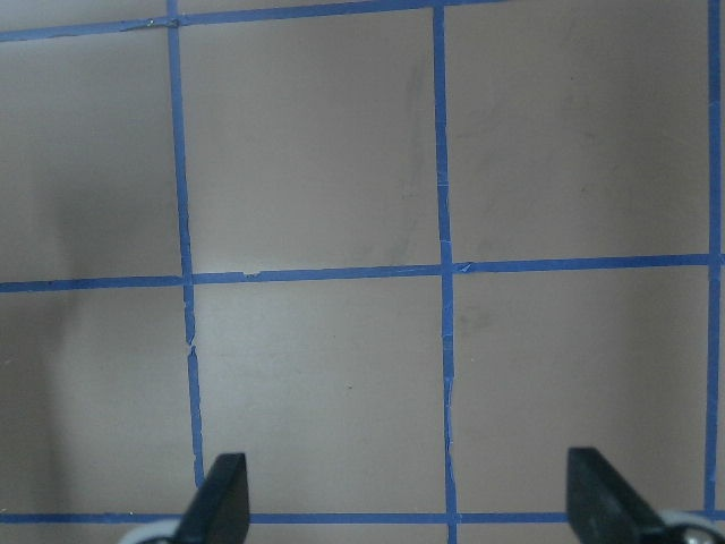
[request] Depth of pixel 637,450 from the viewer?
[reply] 0.48 m
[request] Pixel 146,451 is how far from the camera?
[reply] 0.51 m
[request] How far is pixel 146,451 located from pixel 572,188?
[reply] 0.47 m
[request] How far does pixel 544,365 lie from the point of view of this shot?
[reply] 0.48 m
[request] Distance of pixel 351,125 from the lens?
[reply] 0.47 m
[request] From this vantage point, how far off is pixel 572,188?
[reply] 0.47 m
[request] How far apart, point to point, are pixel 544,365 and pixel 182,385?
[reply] 0.34 m
